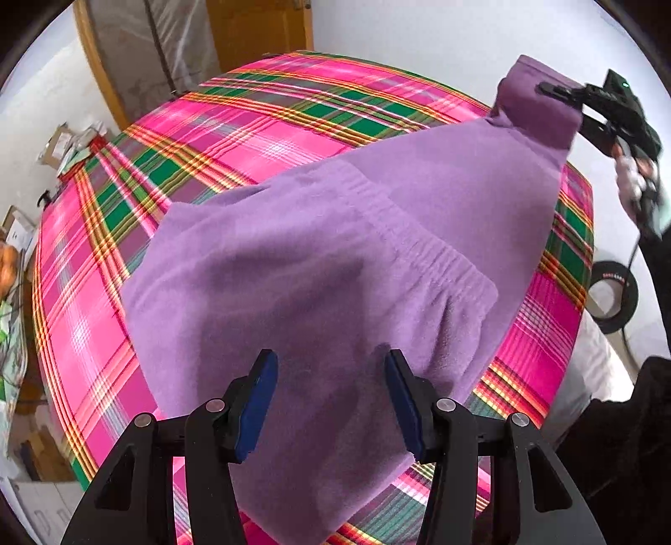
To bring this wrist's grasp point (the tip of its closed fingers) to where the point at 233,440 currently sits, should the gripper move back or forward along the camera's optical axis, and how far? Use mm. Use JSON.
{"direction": "back", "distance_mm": 66}

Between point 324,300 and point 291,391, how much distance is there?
0.175ft

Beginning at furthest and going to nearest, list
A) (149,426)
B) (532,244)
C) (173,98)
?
1. (173,98)
2. (532,244)
3. (149,426)

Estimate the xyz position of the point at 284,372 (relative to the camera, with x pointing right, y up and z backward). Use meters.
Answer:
(-0.026, -0.045, -0.131)

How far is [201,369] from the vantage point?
12.9cm

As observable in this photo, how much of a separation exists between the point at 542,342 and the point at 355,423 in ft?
0.507

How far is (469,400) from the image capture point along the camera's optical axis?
0.449 feet

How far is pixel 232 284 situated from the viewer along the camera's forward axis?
14.7cm

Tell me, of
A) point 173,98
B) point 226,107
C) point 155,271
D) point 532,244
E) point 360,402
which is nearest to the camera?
point 360,402

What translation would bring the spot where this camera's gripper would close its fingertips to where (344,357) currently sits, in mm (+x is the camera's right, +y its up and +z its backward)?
(6, -2, -3)

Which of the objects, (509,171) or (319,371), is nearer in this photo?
(319,371)

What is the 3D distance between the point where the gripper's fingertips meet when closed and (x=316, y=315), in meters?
0.024

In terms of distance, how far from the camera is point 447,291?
0.457 ft

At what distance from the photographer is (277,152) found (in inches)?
9.25

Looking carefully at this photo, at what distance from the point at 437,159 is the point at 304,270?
6.63 inches

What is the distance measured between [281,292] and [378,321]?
57mm

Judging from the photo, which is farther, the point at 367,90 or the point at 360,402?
the point at 367,90

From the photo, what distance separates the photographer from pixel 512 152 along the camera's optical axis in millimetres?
233

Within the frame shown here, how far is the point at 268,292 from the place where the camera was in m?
0.145

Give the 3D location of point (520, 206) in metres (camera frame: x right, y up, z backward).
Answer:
(0.176, 0.077, -0.190)

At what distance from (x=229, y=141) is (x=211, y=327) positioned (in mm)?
233

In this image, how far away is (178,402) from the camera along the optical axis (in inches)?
4.80

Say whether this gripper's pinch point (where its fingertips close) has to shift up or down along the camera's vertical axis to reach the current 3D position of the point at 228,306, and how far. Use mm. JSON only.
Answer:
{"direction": "up", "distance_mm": 24}

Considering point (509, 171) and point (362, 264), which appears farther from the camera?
point (509, 171)

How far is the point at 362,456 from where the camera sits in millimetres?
114

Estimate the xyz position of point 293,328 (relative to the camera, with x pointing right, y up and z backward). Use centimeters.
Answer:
(-2.3, -2.2, -13.9)

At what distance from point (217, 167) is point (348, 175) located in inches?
5.85
